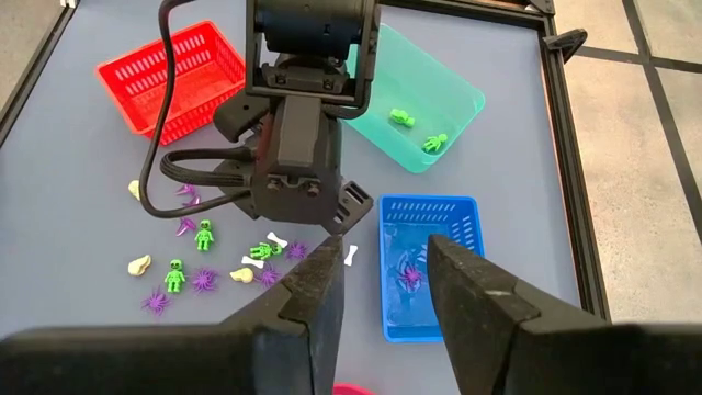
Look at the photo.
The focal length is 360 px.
Question: Where should a robot be, right or left of the purple spider located at x=155, y=303, to push it away from the side edge of the picture it's nearest?
A: right B: left
Answer: B

Question: To tap the purple spider located at x=155, y=303 on the edge farthest from the gripper, which edge should the gripper aim for, right or left as seen by the camera?
A: left B: right
Answer: A

